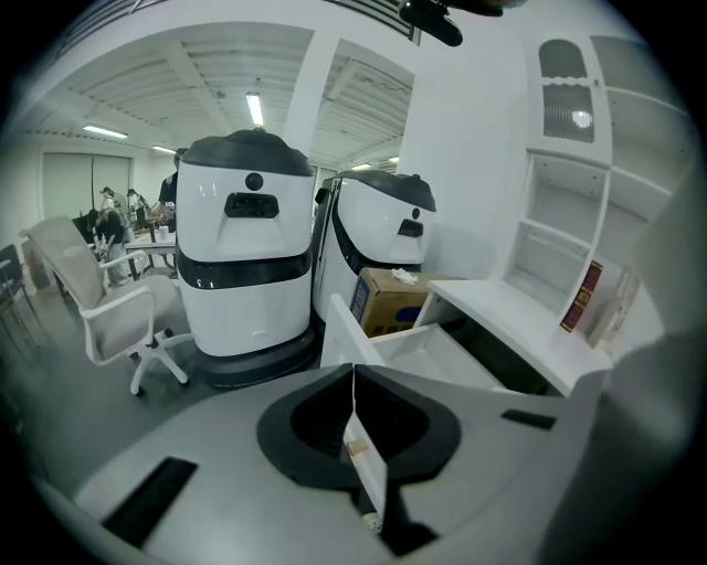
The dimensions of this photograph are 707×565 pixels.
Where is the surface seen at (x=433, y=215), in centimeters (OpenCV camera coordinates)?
(43.9, -35.8, 82.4)

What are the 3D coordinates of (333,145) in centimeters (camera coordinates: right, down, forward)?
(-54.2, -377.1, 384.8)

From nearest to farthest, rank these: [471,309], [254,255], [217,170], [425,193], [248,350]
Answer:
[471,309] → [217,170] → [254,255] → [248,350] → [425,193]

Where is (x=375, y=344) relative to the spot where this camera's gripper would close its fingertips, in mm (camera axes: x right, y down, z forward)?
(39, 80, 225)

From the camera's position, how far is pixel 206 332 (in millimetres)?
527

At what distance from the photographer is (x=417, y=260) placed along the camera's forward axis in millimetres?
884

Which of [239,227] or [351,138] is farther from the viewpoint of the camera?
[351,138]

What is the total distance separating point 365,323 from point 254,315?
437 millimetres

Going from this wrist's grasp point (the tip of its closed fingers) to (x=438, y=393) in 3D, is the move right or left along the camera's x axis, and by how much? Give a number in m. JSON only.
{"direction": "right", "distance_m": 0.032}

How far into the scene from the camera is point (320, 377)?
0.282 ft

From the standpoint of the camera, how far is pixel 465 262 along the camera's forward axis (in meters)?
0.857

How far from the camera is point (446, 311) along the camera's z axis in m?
0.447

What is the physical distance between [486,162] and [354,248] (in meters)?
0.901

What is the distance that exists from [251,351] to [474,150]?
5.291ft

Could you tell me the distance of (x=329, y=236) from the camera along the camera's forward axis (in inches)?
33.93

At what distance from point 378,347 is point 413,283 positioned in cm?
29.8

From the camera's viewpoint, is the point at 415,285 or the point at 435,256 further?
the point at 435,256

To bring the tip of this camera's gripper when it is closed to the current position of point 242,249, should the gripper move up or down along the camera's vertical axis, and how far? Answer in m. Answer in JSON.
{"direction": "up", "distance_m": 0.158}

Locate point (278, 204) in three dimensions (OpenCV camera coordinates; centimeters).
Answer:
(-24.9, -26.0, 50.9)

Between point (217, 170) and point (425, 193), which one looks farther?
point (425, 193)

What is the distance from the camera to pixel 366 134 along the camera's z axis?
2.978 m

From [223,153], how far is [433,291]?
0.699 m

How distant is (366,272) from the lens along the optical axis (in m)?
0.577

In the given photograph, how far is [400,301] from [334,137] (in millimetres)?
4632

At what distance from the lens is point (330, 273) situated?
0.876 m

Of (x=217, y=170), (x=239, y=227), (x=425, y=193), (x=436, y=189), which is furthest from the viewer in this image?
(x=436, y=189)

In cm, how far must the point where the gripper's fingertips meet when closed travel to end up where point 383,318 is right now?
45.0
